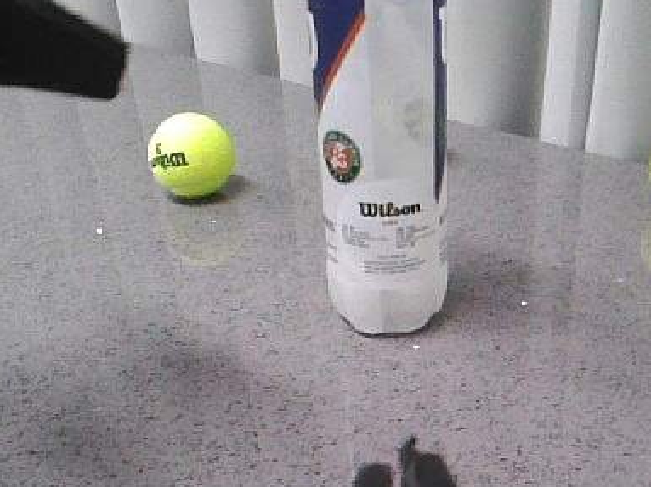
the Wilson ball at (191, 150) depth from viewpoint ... 654 mm
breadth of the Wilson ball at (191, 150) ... 67 mm
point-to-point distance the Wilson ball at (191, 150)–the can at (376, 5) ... 295 mm
